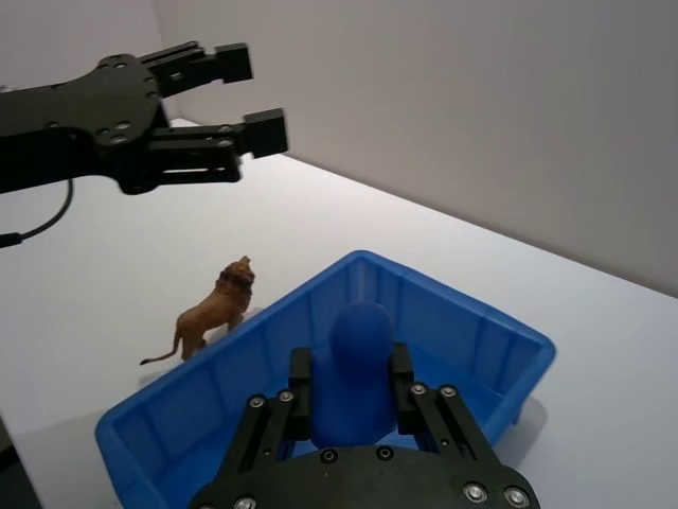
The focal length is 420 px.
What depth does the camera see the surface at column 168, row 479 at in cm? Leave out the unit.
28.0

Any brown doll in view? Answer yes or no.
Yes.

